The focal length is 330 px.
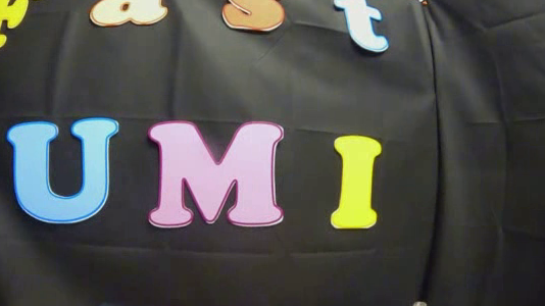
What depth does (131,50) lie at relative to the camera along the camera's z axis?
0.852 meters

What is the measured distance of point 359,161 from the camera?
102.4 cm

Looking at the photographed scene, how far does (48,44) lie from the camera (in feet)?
2.539

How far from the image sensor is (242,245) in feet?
2.856

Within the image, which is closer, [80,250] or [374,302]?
[80,250]

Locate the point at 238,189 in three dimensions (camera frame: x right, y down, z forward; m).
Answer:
(-0.091, 0.111, 0.890)

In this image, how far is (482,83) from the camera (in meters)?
1.045

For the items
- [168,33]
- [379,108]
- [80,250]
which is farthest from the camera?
[379,108]

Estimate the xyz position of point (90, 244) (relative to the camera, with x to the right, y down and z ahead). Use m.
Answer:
(-0.471, 0.263, 0.745)

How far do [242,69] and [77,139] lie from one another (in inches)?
20.12

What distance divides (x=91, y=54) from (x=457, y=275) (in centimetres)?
143.5

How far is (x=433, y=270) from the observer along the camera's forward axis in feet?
3.520

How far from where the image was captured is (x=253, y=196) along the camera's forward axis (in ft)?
2.952

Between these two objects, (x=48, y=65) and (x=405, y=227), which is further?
(x=405, y=227)

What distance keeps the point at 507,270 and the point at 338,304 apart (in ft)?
1.974

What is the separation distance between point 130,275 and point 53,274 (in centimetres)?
22.0

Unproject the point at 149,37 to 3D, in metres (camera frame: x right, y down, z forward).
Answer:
(-0.339, -0.397, 0.873)

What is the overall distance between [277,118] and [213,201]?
0.323 metres

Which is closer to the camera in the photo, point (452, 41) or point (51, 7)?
point (51, 7)

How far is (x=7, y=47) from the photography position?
2.404 ft

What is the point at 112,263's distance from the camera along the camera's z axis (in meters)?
0.754

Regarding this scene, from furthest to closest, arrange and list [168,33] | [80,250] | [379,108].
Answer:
[379,108] → [168,33] → [80,250]

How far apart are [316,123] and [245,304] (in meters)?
0.637
